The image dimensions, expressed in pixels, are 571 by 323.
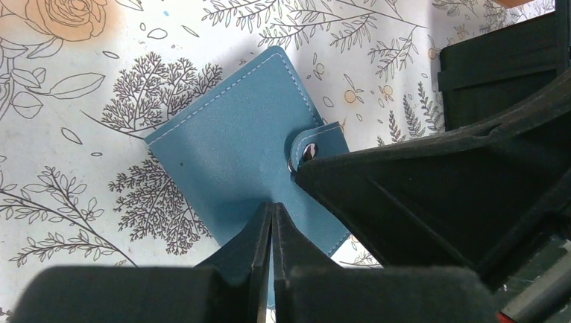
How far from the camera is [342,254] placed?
0.196 m

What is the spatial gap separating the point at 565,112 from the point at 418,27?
169 mm

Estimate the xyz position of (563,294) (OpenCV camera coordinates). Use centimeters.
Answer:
(7.4, 3.5, 8.5)

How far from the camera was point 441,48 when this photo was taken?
24.4 cm

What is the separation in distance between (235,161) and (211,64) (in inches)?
1.96

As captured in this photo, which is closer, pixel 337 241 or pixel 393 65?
pixel 337 241

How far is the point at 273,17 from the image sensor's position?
0.171 metres

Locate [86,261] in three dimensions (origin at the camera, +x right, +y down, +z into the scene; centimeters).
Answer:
(-8.1, 4.1, 12.7)

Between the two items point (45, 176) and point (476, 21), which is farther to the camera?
point (476, 21)

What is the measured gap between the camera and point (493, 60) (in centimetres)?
20.6

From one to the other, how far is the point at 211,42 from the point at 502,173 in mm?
131

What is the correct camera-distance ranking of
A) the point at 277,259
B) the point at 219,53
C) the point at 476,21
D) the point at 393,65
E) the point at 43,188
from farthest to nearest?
the point at 476,21
the point at 393,65
the point at 219,53
the point at 43,188
the point at 277,259

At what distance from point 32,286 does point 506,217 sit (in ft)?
0.390

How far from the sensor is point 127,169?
0.442 ft

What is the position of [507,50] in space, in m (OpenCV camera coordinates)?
(0.136, -0.068, 0.199)

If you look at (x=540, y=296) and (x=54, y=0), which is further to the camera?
(x=54, y=0)

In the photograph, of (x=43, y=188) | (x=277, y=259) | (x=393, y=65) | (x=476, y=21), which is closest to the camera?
(x=277, y=259)

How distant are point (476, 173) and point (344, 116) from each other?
99mm

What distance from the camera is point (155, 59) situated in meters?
0.140

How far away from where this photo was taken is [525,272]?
0.289 ft

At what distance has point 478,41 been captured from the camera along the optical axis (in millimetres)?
214

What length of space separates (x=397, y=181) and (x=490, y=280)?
4.4 centimetres

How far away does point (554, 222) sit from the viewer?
0.087 meters
